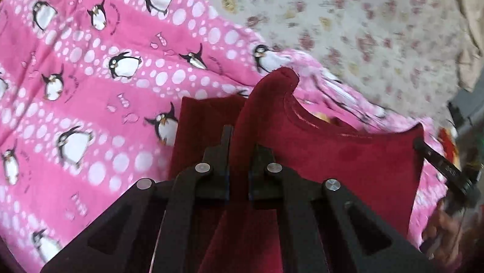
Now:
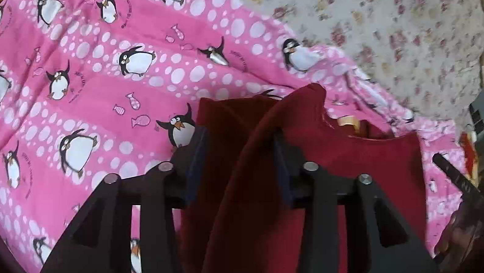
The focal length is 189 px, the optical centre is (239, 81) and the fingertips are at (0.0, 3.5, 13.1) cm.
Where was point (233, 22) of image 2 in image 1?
[210, 31]
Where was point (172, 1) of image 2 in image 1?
[156, 11]
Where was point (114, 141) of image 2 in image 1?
[108, 136]
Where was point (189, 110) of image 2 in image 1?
[172, 108]
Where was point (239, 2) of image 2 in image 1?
[215, 12]
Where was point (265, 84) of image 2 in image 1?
[239, 85]
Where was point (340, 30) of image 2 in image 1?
[309, 35]
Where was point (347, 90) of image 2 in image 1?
[316, 89]
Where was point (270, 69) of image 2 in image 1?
[243, 72]
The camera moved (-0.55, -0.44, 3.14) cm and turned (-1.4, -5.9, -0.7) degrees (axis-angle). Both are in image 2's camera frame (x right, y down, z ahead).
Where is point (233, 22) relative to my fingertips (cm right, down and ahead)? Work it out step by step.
Same point in image 1: (210, 31)
Lens distortion: small
Corrected for the turn = (210, 31) rotated by (1.4, 5.9, 0.7) degrees = (230, 26)
Shift in y = 26 − 22 = 4 px, too small to triangulate
Depth ≈ 22.6 cm
Right of the camera ≈ -0.7 cm
Down from the camera ≈ -7.3 cm
From the fingertips = (right, down, depth) − fingertips = (-0.7, -7.3, 22.6) − (0.0, 3.5, 13.1) = (-0.7, -10.8, 9.5) cm
Between the fingers? no
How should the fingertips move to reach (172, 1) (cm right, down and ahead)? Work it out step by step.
Same point in image 1: (156, 11)
Lens distortion: too large to triangulate
Depth ≈ 22.0 cm
Right of the camera ≈ -8.8 cm
Down from the camera ≈ -10.5 cm
From the fingertips = (right, down, depth) − fingertips = (-8.8, -10.5, 22.0) − (0.0, 3.5, 13.1) = (-8.8, -14.0, 8.9) cm
Between the fingers? no
